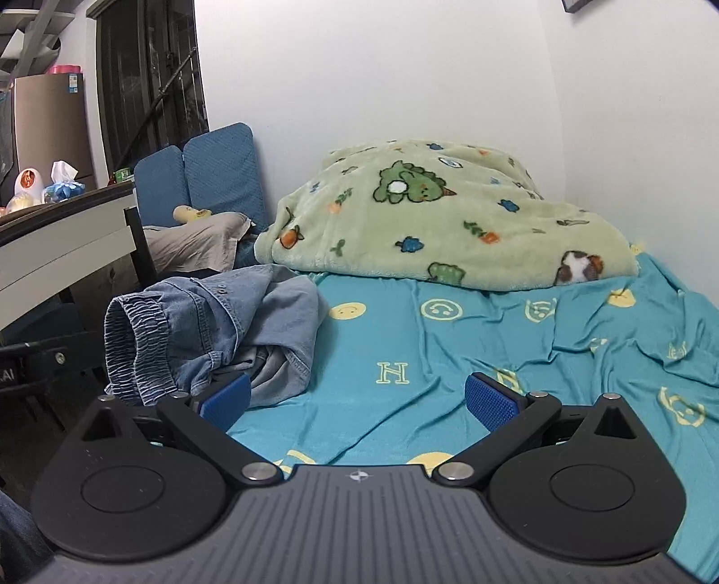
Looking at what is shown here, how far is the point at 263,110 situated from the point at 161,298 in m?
1.148

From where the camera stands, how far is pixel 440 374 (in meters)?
0.388

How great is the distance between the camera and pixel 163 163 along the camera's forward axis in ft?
4.004

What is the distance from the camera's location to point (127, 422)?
6.6 centimetres

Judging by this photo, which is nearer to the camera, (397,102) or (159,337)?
(159,337)

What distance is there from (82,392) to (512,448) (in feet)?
5.455

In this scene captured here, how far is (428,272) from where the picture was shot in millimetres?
632

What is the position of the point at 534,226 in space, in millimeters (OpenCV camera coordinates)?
(377, -146, 652)

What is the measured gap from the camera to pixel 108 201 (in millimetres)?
631

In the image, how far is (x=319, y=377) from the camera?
41.8 cm

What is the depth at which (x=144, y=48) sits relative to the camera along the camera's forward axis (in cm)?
117.1

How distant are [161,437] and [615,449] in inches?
4.50

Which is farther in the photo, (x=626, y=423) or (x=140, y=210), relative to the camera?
(x=140, y=210)

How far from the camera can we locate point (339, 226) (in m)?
0.752

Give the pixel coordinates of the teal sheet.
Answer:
(494, 342)

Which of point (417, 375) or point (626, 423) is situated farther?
point (417, 375)

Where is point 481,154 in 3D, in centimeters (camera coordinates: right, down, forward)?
(40.5, -46.8, 101.5)

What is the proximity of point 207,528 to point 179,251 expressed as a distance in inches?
42.95
